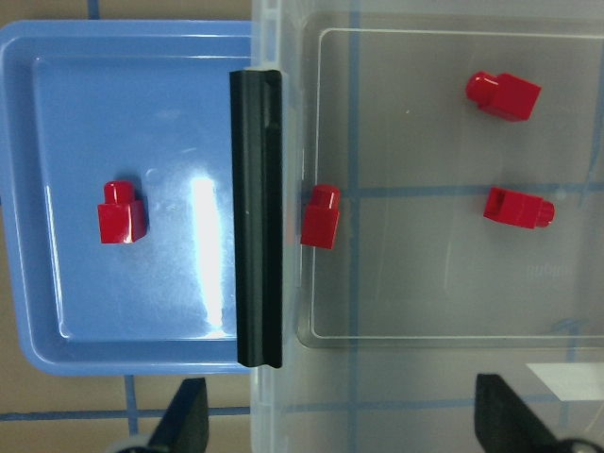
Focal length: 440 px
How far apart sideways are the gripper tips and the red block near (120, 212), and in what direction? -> Left by 18.2 cm.
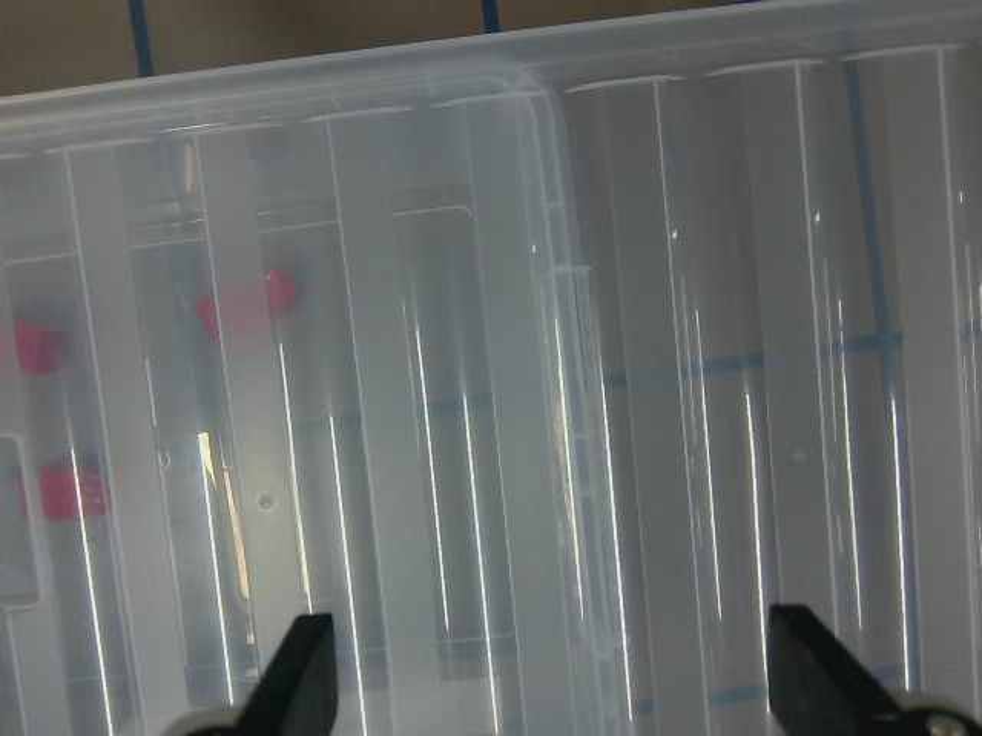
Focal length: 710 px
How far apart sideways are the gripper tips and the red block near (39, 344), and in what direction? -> Left by 28.0 cm.
